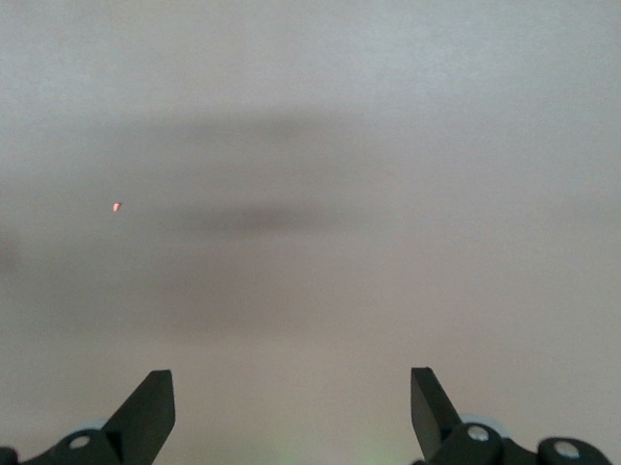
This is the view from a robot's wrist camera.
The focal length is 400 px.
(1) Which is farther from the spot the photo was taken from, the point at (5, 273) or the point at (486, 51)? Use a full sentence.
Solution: From the camera's viewpoint, the farther of the point at (5, 273) and the point at (486, 51) is the point at (5, 273).
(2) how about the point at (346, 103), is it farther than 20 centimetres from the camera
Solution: Yes.
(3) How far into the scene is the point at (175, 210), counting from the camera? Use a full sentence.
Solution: The estimated depth of the point at (175, 210) from the camera is 53.1 centimetres.
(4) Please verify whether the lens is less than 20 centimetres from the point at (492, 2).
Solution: No.
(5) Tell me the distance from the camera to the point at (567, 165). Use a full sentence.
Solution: The point at (567, 165) sits 46.0 centimetres from the camera.
